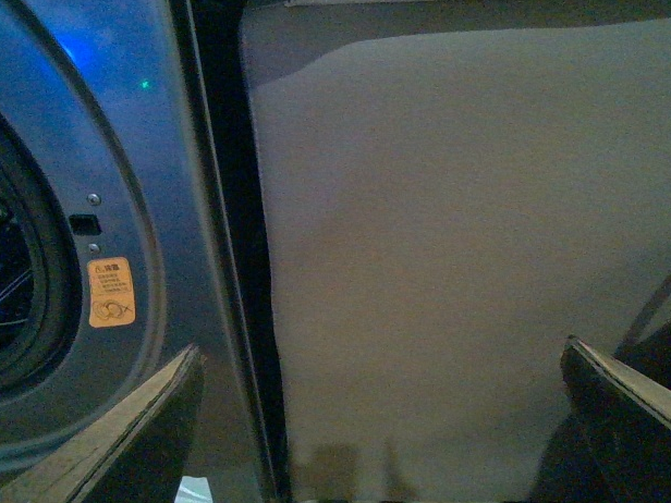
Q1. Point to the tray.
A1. not found

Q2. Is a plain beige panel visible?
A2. yes

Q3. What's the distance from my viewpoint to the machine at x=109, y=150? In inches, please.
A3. 10.4 in

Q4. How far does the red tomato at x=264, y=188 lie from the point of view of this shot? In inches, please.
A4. red tomato not found

